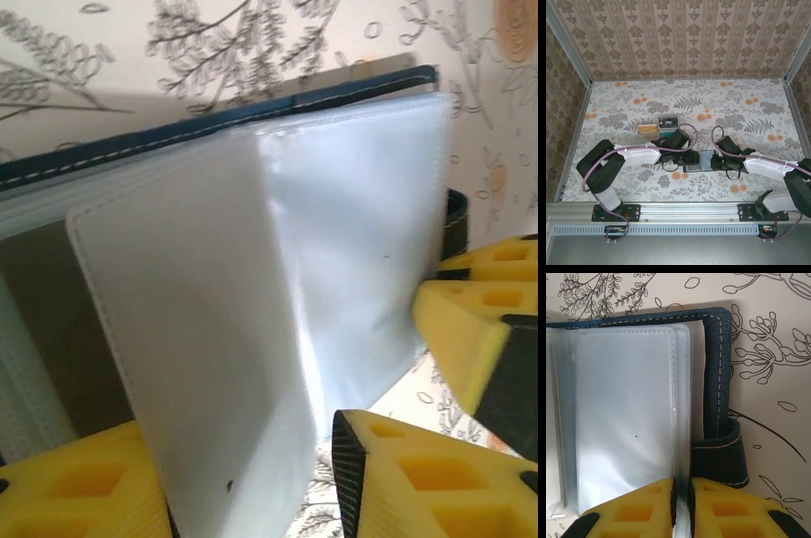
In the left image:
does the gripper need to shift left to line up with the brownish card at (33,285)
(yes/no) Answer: yes
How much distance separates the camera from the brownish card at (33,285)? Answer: The brownish card at (33,285) sits about 78 mm away.
